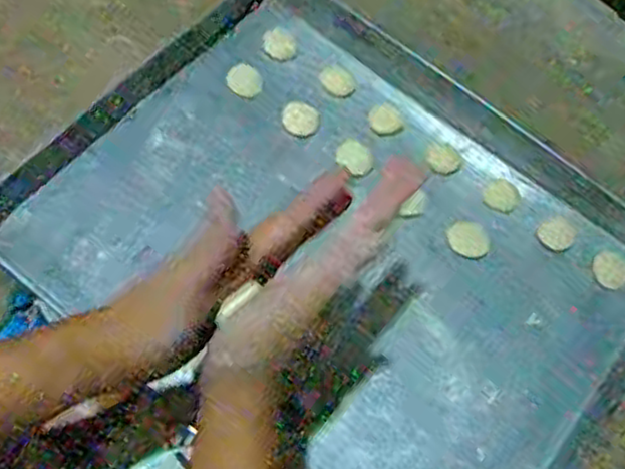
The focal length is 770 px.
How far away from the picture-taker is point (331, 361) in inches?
26.86

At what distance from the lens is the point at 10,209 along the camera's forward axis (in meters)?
0.69

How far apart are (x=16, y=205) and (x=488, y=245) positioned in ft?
1.42

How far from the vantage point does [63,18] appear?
73.0 cm

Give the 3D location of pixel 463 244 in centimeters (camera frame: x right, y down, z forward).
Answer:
(14.1, 1.0, 72.1)

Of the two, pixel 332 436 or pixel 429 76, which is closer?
pixel 332 436

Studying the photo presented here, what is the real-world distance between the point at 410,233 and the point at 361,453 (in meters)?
0.21

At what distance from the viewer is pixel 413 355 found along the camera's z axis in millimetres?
679

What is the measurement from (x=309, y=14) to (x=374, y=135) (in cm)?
14.9

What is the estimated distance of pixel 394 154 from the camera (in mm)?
764

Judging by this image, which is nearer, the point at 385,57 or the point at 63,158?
the point at 63,158

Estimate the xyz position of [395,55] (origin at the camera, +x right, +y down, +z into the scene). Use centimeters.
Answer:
(8.6, -18.3, 80.6)

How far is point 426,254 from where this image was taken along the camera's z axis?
0.71 m

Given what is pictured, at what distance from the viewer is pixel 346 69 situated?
798mm

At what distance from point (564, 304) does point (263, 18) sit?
1.344 ft

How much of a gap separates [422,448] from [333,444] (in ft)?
0.25

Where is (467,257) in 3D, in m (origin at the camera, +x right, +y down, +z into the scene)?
(0.144, 0.022, 0.715)

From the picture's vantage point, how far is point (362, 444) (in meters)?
0.65

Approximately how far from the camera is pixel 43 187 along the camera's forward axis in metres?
0.70

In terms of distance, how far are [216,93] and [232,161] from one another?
0.233 ft
